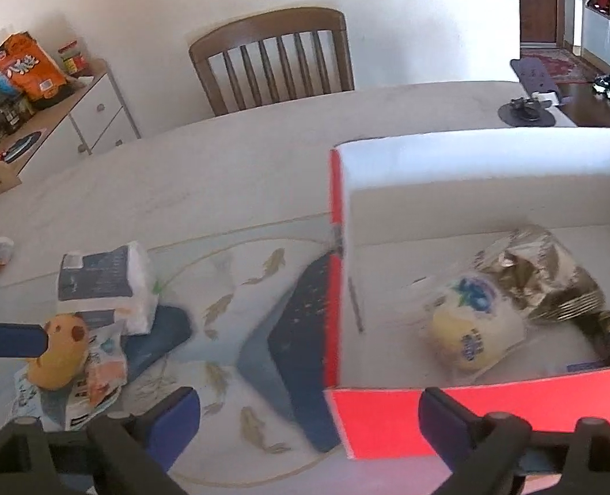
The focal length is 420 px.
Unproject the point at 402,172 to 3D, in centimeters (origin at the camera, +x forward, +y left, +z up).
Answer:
(34.0, -7.8, 6.2)

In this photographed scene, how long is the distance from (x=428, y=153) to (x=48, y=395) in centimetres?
39.3

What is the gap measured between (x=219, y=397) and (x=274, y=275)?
12.7cm

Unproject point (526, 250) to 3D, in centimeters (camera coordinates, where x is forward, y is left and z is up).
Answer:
(29.4, -16.6, 0.1)

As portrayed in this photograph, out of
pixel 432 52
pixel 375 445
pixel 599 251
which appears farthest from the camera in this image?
pixel 432 52

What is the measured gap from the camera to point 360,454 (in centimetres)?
24.7

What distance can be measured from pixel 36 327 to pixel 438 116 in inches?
20.67

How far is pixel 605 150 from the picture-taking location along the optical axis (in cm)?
29.6

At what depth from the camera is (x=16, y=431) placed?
0.07 metres

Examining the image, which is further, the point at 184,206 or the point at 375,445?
the point at 184,206

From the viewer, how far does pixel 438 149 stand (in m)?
0.32

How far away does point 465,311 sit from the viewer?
270mm

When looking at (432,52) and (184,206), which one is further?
(432,52)

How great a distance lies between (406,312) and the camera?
1.065 feet

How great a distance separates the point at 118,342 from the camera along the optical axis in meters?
0.36

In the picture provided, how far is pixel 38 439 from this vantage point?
2.76 inches

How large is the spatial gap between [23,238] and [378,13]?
107.7 cm

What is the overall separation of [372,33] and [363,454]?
120.4cm

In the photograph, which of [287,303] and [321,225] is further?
[321,225]

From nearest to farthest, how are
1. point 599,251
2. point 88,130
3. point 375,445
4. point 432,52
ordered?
point 375,445
point 599,251
point 88,130
point 432,52

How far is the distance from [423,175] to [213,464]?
0.28 meters

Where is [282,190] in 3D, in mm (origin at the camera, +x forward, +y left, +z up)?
(489, 26, 65)

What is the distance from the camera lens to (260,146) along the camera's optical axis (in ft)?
1.89
